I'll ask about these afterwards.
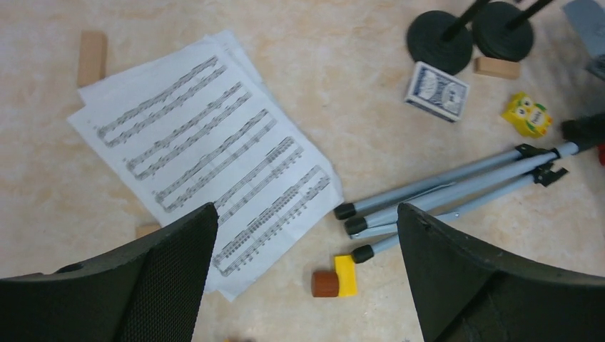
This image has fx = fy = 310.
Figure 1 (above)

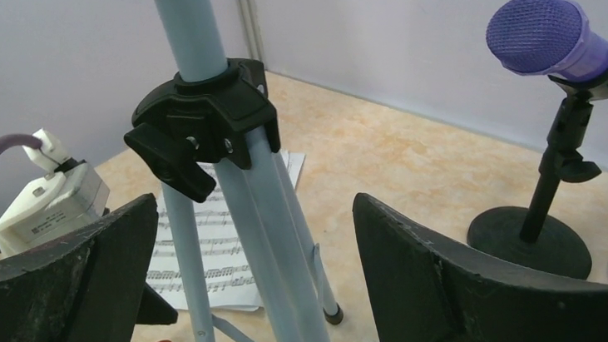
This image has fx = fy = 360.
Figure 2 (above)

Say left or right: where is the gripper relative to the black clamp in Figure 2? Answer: Right
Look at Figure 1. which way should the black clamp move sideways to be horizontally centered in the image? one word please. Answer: Left
